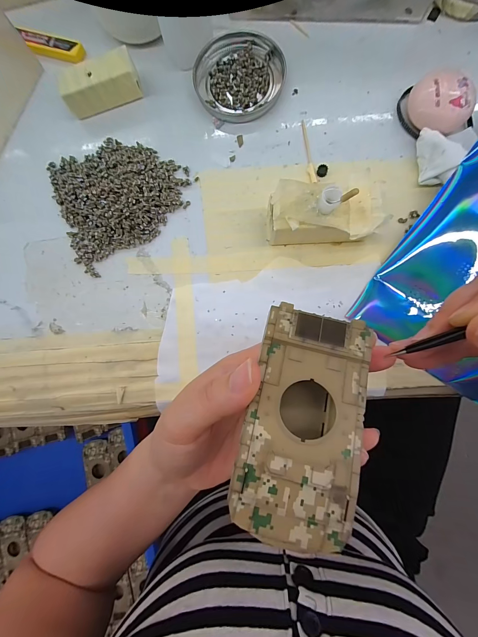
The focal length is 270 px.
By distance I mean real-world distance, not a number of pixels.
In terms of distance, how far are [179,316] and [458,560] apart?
1287 mm

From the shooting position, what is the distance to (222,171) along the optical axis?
0.24 metres

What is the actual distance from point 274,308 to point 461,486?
3.948 ft

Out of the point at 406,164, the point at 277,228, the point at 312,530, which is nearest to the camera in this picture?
the point at 312,530

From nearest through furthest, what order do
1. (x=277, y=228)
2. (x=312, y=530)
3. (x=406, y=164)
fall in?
1. (x=312, y=530)
2. (x=277, y=228)
3. (x=406, y=164)

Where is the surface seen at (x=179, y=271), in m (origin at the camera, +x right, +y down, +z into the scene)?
(-0.051, -0.040, 0.234)

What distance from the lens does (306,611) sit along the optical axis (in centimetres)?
16.7

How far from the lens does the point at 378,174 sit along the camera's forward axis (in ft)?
0.76

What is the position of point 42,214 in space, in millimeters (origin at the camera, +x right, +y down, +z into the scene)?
(-175, -93, 245)

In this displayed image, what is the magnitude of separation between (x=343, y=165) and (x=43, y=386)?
1.023ft

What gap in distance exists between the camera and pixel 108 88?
0.768 ft

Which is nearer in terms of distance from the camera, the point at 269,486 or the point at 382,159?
the point at 269,486

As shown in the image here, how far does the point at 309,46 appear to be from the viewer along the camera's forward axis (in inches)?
9.72

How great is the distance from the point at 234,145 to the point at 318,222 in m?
0.11

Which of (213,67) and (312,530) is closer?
(312,530)

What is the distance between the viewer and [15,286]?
0.24 m

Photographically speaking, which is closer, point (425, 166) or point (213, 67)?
point (425, 166)

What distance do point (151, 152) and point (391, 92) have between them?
0.708 ft

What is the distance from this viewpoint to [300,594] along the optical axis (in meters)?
0.17

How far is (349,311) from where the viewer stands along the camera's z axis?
0.22 metres

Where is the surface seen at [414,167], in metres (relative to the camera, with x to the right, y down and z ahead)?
(0.146, -0.126, 0.228)

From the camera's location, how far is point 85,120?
0.25 m

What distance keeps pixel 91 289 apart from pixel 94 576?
0.24 metres
